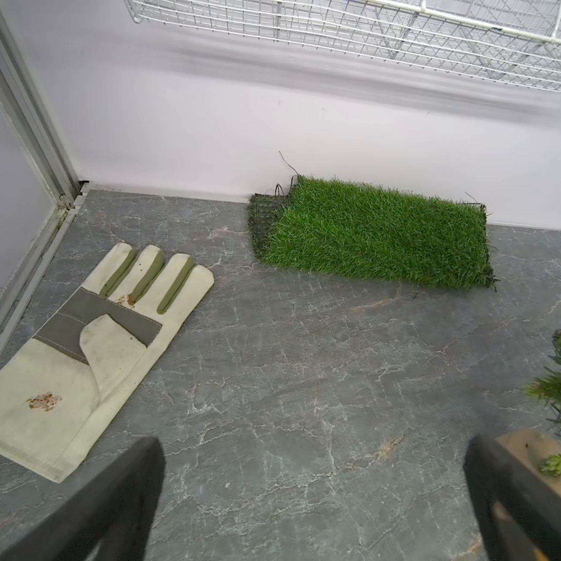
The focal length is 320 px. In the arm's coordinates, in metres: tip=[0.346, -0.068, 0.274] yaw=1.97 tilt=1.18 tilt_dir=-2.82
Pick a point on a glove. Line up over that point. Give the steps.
Glove: at (43, 410)
Going straight down, the gripper lands at: (259, 526)
Offset right in the image ≈ -0.221 m
Offset up in the image ≈ 0.085 m
Image right, in the arm's axes = (cos(yaw), sin(yaw)) = (cos(1.97), sin(1.97)) = (-0.389, 0.921)
Image up, in the arm's axes = (-sin(yaw), cos(yaw)) = (-0.921, -0.389)
Move = offset right × image right + offset up × image up = -0.221 × (-0.389, 0.921) + 0.085 × (-0.921, -0.389) = (0.008, -0.237) m
Target = tip + move = (0.346, -0.068) + (0.008, -0.237) = (0.354, -0.305) m
Distance to move = √(0.008² + (-0.237)²) = 0.237 m
Lined up already (within 0.02 m)? 0.237 ≥ 0.02, so no
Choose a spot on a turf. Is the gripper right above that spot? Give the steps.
Turf: at (361, 230)
Going straight down, the gripper lands at: (259, 526)
Offset right in the image ≈ 0.121 m
Offset up in the image ≈ 0.339 m
Image right, in the arm's axes = (cos(yaw), sin(yaw)) = (cos(1.97), sin(1.97)) = (-0.389, 0.921)
Image up, in the arm's axes = (-sin(yaw), cos(yaw)) = (-0.921, -0.389)
Move = offset right × image right + offset up × image up = 0.121 × (-0.389, 0.921) + 0.339 × (-0.921, -0.389) = (-0.359, -0.020) m
Target = tip + move = (0.346, -0.068) + (-0.359, -0.020) = (-0.013, -0.088) m
Distance to move = √((-0.359)² + (-0.020)²) = 0.360 m
Lined up (within 0.02 m)? 0.360 ≥ 0.02, so no
